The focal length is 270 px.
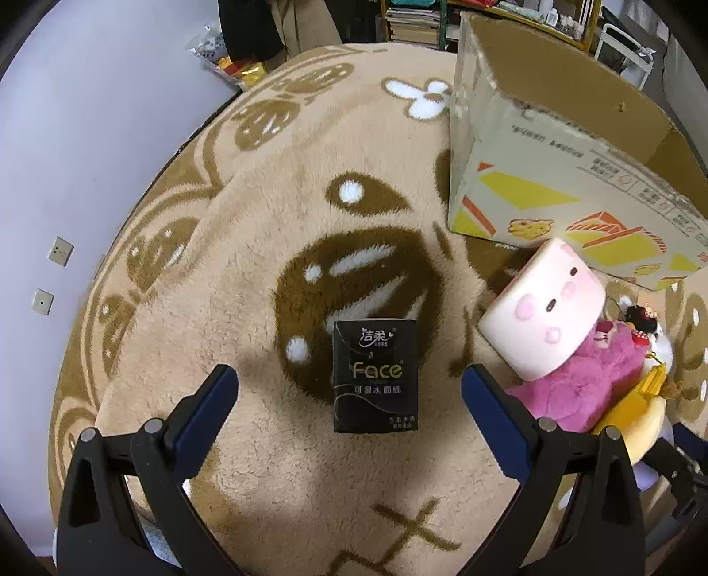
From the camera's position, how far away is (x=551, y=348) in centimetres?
10.8

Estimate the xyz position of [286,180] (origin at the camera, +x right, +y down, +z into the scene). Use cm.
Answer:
(-5.1, -8.8, 20.3)

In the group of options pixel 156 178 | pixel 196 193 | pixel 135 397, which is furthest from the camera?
pixel 156 178

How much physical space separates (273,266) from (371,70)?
0.284 m

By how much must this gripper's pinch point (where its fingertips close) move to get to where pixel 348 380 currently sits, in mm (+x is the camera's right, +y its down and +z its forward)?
(-1, 14, 9)

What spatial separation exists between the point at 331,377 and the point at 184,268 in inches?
5.89

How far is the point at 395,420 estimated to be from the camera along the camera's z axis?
132 millimetres

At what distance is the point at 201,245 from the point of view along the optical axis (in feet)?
0.656

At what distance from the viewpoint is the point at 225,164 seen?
9.81 inches

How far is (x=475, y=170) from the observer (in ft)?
0.364

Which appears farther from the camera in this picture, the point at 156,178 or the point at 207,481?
the point at 156,178

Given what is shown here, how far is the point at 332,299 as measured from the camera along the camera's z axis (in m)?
0.171

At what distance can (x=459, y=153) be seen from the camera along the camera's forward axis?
0.461ft

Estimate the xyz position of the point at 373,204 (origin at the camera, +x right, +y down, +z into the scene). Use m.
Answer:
(0.017, -0.059, 0.184)

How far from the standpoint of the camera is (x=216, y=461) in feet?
0.494

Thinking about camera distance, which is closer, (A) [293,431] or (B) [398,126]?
(A) [293,431]

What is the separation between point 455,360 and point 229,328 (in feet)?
0.494

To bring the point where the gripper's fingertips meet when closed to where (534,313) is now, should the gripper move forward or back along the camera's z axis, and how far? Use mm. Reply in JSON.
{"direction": "back", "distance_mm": 18}

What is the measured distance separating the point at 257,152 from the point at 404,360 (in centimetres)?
22.9

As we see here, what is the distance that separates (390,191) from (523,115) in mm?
121

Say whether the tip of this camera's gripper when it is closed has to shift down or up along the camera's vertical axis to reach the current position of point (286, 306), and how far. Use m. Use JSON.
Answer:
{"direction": "up", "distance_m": 0.024}

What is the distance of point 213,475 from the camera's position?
0.483 feet

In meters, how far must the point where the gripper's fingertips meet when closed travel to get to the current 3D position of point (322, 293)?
0.056

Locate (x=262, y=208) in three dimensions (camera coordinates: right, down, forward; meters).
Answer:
(-0.068, -0.063, 0.199)

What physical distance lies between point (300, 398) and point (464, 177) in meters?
0.157

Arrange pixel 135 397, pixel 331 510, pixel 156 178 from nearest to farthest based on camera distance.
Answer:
1. pixel 331 510
2. pixel 135 397
3. pixel 156 178

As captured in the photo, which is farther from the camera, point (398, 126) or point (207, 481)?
point (398, 126)
